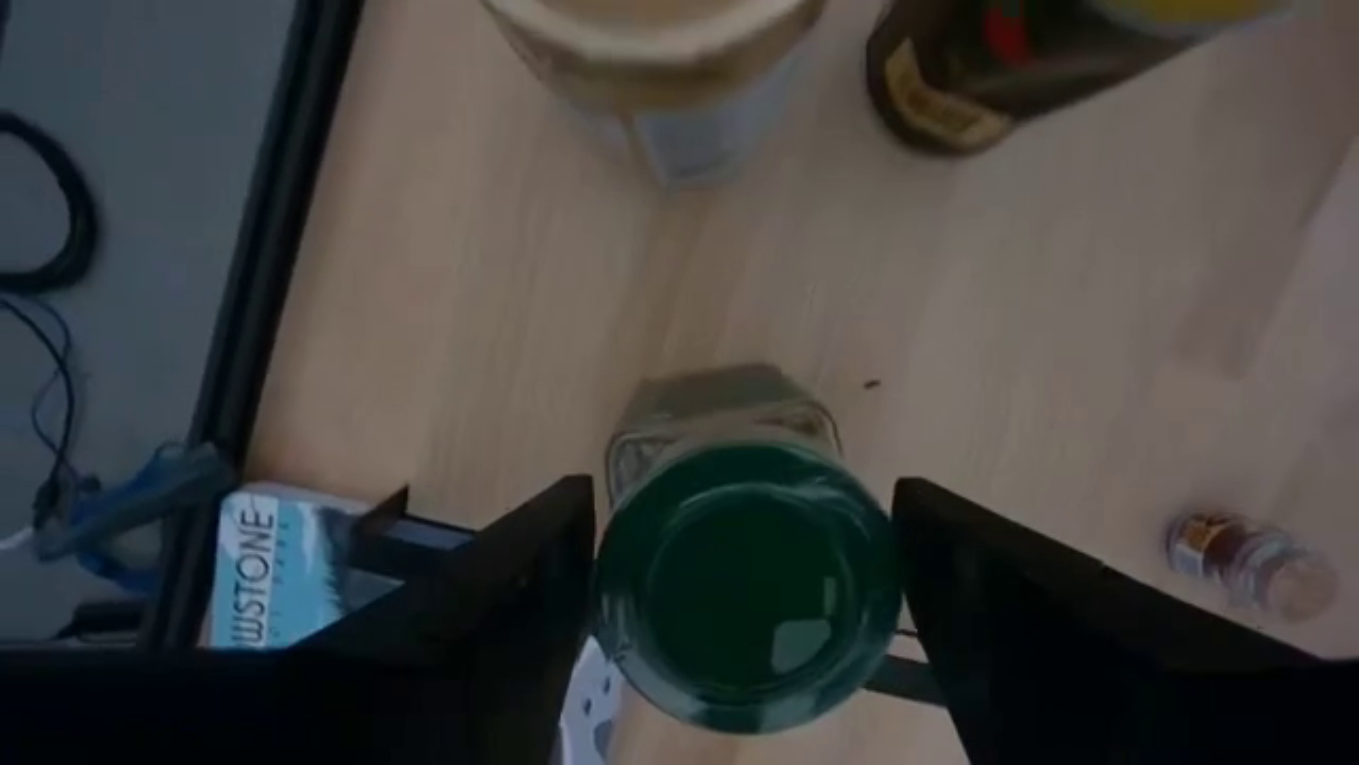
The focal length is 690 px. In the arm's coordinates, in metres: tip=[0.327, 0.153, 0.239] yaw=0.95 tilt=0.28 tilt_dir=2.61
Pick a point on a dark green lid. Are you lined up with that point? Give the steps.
Dark green lid: at (714, 608)
Spot straight below the gripper: (747, 509)
Error right in the image ≈ -0.006 m
Error up in the image ≈ -0.005 m
Image right, in the arm's axes = (cos(yaw), sin(yaw)) = (cos(0.95), sin(0.95)) = (0.582, 0.813)
Image up, in the arm's axes = (-sin(yaw), cos(yaw)) = (-0.813, 0.582)
Move = error right · image right + error up · image up = -0.006 · (0.582, 0.813) + (-0.005) · (-0.813, 0.582) = (0.001, -0.008) m
Target = tip + move = (0.327, 0.153) + (0.001, -0.008) = (0.328, 0.145) m
Distance to move = √(0.001² + (-0.008)²) = 0.008 m
Lined up (within 0.02 m)? 0.008 < 0.02, so yes
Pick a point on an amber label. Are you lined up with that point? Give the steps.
Amber label: at (937, 113)
Spot straight below the gripper: (747, 509)
Error right in the image ≈ 0.049 m
Error up in the image ≈ 0.082 m
Image right, in the arm's axes = (cos(yaw), sin(yaw)) = (cos(0.95), sin(0.95)) = (0.582, 0.813)
Image up, in the arm's axes = (-sin(yaw), cos(yaw)) = (-0.813, 0.582)
Move = error right · image right + error up · image up = 0.049 · (0.582, 0.813) + 0.082 · (-0.813, 0.582) = (-0.038, 0.088) m
Target = tip + move = (0.327, 0.153) + (-0.038, 0.088) = (0.289, 0.241) m
Distance to move = √((-0.038)² + 0.088²) = 0.096 m
Lined up (within 0.02 m)? 0.096 ≥ 0.02, so no
